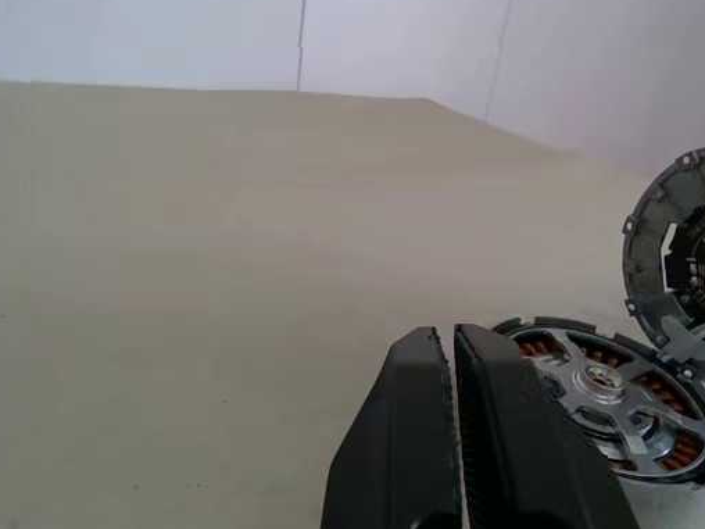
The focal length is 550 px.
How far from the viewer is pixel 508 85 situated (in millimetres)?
904

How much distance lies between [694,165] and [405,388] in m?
0.17

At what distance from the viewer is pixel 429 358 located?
3.13 inches

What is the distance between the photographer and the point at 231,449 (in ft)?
0.58

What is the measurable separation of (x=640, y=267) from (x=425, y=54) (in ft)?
2.36

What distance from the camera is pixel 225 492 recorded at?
0.16 metres

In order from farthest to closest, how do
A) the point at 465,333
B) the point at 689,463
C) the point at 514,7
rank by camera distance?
the point at 514,7, the point at 689,463, the point at 465,333

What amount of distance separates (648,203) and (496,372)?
16.0cm

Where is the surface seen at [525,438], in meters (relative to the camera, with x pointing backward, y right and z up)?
(-0.062, 0.020, -0.020)

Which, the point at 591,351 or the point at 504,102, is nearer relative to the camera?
the point at 591,351

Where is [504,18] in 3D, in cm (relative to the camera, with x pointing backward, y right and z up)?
(-86.2, 23.8, 38.4)

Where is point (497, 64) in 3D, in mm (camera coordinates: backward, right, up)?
(-887, 234, 322)

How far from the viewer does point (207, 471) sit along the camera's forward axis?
0.17 m

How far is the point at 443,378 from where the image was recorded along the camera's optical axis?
7.5cm

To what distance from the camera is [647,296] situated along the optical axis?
0.21 m

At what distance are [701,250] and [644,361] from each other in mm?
47

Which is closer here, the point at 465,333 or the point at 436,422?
the point at 436,422

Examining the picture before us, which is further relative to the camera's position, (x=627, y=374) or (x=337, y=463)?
(x=627, y=374)

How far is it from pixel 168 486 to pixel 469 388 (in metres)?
0.12

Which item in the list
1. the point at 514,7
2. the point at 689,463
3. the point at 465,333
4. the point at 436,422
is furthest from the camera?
the point at 514,7

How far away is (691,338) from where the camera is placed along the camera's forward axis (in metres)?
0.20

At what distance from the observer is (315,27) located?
781 mm

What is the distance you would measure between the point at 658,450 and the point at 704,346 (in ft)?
0.15
